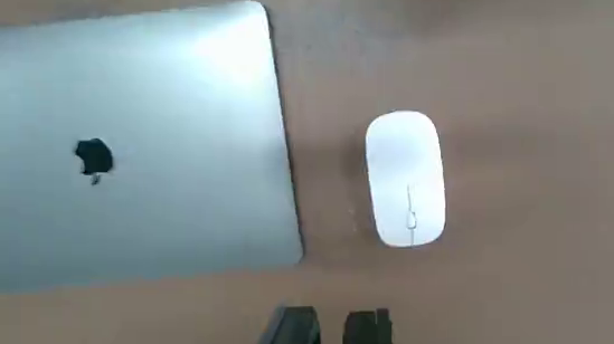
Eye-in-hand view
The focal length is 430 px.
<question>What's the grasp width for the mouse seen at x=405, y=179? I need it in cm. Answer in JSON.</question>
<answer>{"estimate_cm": 6.0}</answer>
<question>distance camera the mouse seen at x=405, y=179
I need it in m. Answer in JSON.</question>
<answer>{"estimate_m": 0.348}</answer>
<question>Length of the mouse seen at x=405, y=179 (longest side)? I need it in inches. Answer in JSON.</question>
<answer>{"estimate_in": 4.4}</answer>
